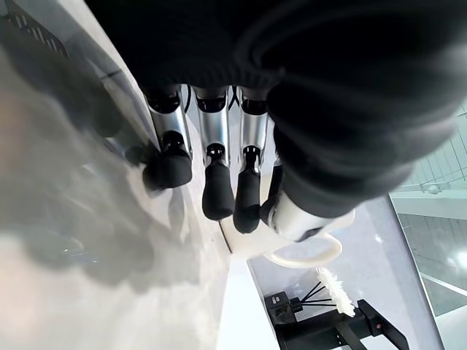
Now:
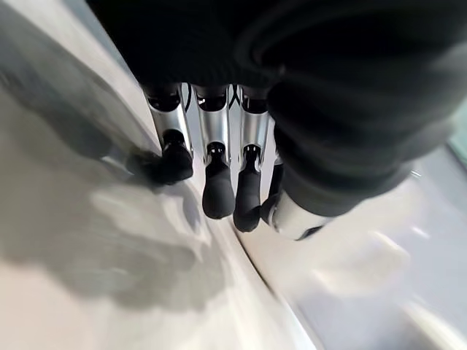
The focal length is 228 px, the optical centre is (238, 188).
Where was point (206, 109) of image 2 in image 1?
on the gripper
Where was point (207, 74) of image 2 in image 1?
on the gripper
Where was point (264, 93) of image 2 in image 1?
on the gripper
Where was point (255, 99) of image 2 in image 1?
on the gripper
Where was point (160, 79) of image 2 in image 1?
on the gripper
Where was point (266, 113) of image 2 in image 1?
on the gripper
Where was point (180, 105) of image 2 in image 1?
on the gripper
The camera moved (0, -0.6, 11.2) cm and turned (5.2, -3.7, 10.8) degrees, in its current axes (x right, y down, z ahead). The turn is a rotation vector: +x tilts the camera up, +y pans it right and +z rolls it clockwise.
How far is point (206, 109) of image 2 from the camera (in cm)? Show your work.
Same point in image 1: it moves with the camera, so can't triangulate
Depth by eye ≈ 12.3 cm
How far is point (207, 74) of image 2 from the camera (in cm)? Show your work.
Same point in image 1: it moves with the camera, so can't triangulate
Depth by eye ≈ 5.9 cm
